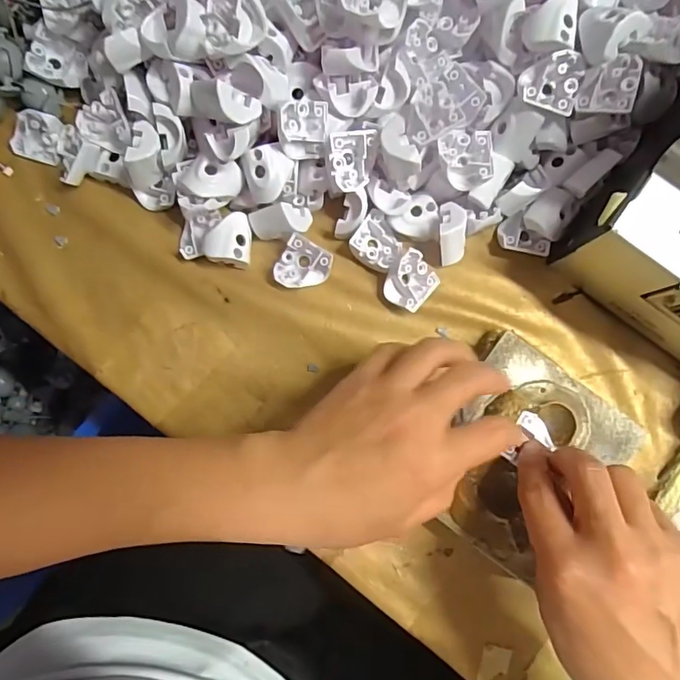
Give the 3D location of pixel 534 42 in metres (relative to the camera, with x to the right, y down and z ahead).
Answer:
(0.110, -0.169, 0.287)

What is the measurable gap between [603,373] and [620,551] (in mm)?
140

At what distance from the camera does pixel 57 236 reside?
0.33 metres

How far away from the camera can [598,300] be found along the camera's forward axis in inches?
12.88

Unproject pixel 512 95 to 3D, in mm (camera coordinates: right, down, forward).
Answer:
(104, -147, 304)

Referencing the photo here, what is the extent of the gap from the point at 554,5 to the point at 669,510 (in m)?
0.31

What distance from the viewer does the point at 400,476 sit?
21.8 centimetres

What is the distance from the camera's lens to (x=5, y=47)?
31.3 cm

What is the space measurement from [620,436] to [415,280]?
15.4 cm

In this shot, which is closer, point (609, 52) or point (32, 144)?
point (609, 52)

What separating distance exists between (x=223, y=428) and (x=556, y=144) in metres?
0.27

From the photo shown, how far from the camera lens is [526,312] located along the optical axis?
13.13 inches

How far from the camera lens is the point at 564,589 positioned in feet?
0.72

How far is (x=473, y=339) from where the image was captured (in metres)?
0.33

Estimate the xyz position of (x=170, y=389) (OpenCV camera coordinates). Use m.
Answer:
(-0.108, 0.031, 0.320)

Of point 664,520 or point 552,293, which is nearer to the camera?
point 664,520

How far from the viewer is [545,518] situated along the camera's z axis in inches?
9.44

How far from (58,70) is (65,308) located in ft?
0.51

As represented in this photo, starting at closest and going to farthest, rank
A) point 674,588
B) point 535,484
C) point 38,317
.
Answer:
point 674,588 → point 535,484 → point 38,317

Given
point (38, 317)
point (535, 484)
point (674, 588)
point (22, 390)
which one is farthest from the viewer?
point (22, 390)

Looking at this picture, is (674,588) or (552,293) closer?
(674,588)

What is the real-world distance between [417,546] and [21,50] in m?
0.40

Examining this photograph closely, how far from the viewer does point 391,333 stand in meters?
0.33
